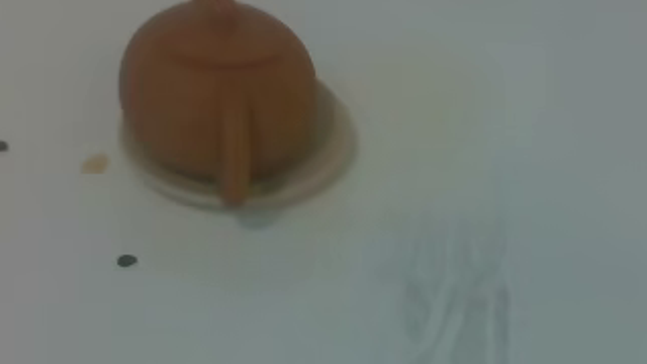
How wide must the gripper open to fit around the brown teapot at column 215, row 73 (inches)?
3.3 in
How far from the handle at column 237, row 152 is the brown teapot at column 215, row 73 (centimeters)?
3.5 cm
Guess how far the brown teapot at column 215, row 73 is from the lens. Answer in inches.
20.8 in
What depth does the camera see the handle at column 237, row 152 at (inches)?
20.8 in
